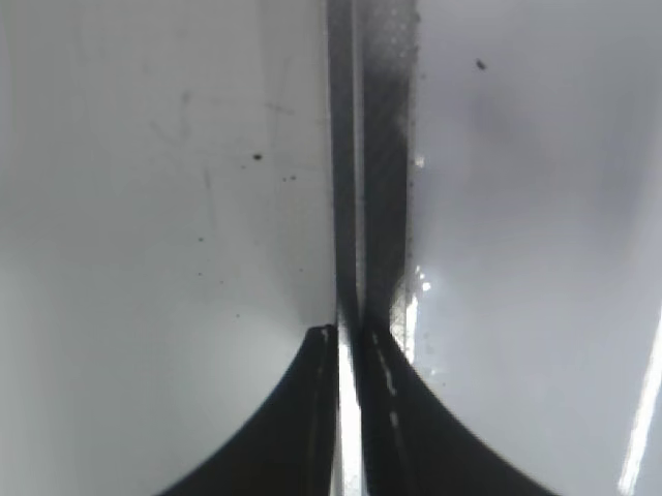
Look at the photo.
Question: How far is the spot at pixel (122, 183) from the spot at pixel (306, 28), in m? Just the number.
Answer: 0.053

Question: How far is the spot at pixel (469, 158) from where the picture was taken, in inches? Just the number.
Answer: 4.3

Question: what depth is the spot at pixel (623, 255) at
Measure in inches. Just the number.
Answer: 4.6

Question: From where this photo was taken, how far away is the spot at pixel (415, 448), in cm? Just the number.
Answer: 7.1

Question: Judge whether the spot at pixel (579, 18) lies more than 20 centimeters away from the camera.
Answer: Nope.

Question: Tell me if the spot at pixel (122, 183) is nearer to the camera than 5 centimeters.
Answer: Nope.

